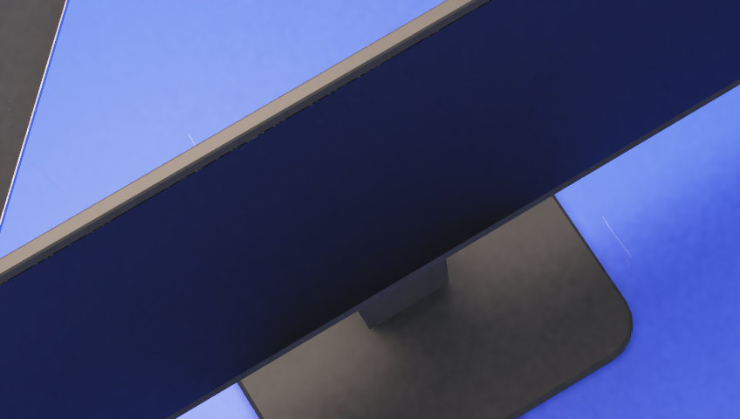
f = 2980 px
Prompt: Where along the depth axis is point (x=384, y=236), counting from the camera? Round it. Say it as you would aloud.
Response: one hundred sixty-one centimetres

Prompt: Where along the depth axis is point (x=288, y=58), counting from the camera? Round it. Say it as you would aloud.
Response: one hundred eighty-three centimetres

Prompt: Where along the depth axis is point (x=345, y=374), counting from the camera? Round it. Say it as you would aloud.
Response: one hundred seventy-five centimetres

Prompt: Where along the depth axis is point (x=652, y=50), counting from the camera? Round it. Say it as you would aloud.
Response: one hundred fifty-nine centimetres

